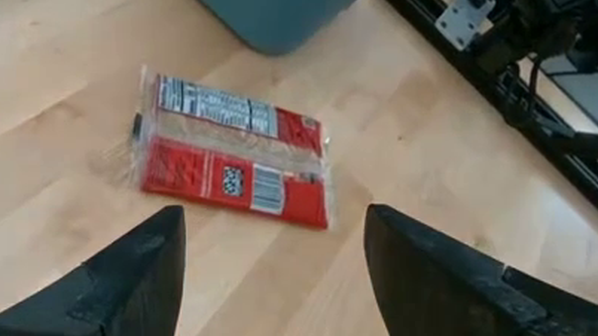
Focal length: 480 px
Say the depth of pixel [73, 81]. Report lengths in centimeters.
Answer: roughly 34.5 cm
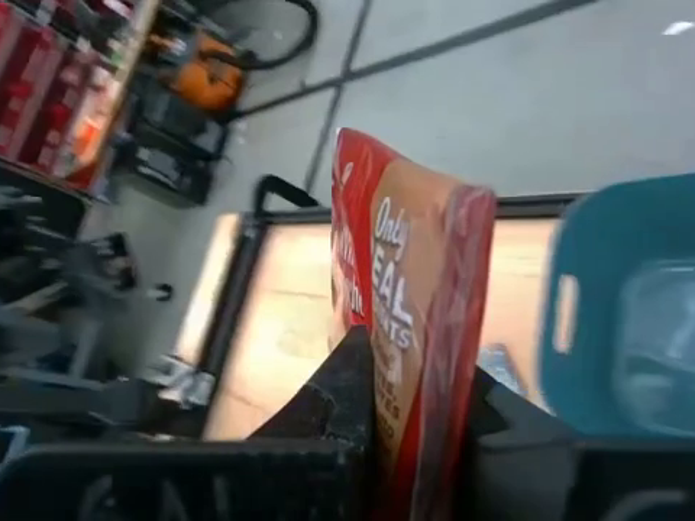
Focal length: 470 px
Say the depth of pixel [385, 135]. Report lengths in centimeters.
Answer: roughly 197.1 cm
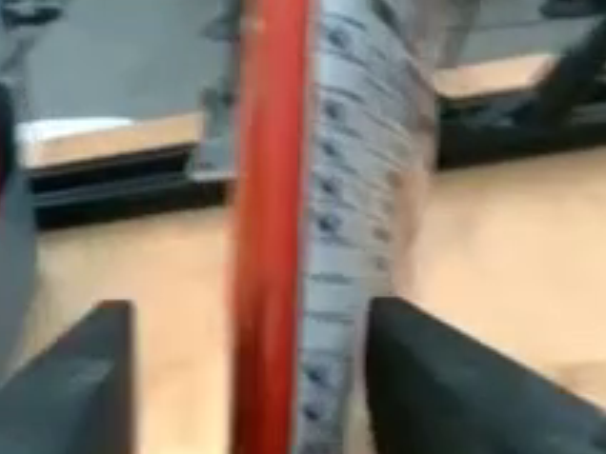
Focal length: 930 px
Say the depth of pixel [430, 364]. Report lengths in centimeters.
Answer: roughly 8.9 cm
